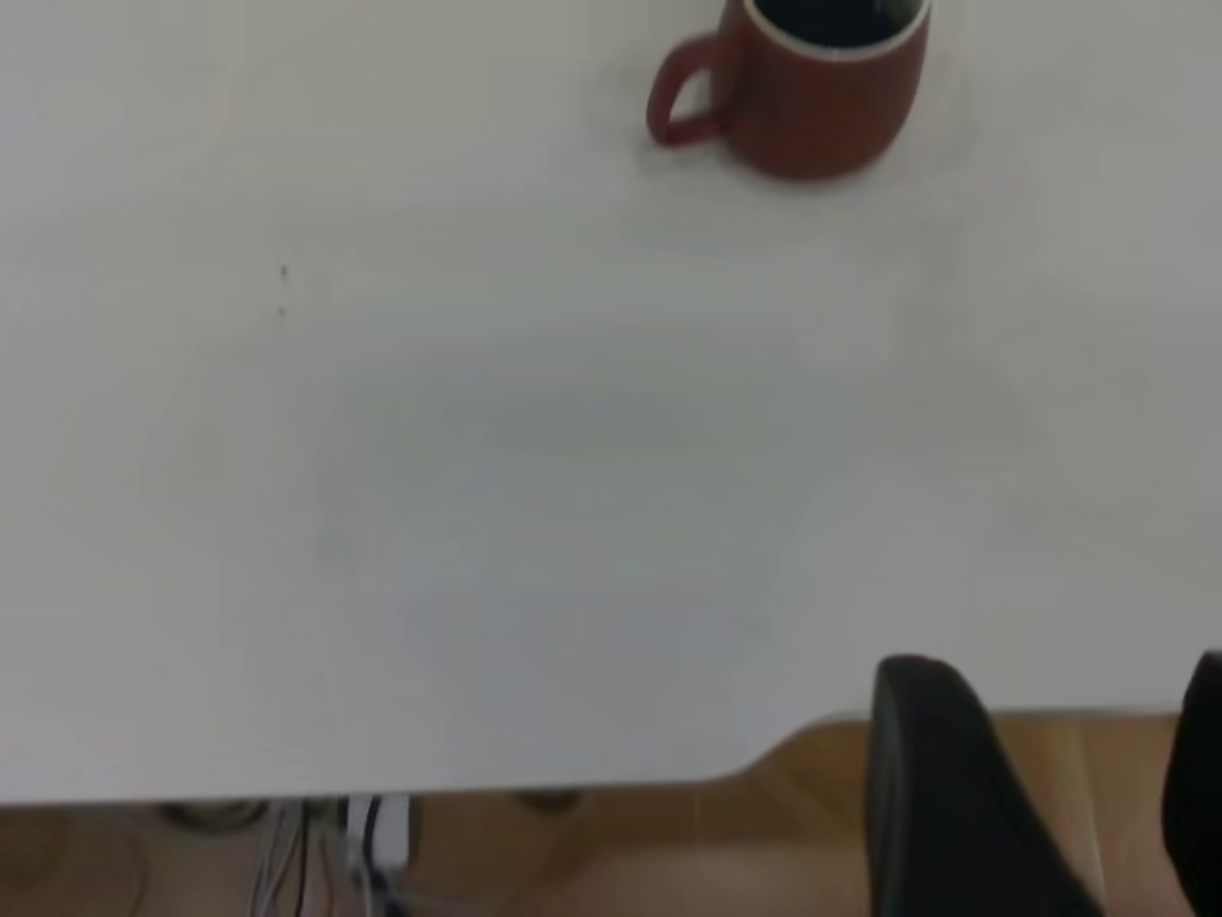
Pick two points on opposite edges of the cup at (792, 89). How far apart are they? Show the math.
Physical size ~ 11.5 cm
Endpoints: (652, 89), (917, 89)
Size in the image = 917 - 652 = 265 px
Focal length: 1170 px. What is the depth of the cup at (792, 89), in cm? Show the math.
Depth = focal length * physical size / size in the image = 1170 * 11.5 / 265 = 50.8 cm
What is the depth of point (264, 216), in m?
0.536
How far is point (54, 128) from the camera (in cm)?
55.2
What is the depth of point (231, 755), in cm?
45.5
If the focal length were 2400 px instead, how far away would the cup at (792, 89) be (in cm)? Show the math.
Depth = focal length * physical size / size in the image = 2400 * 11.5 / 265 = 104.2 cm
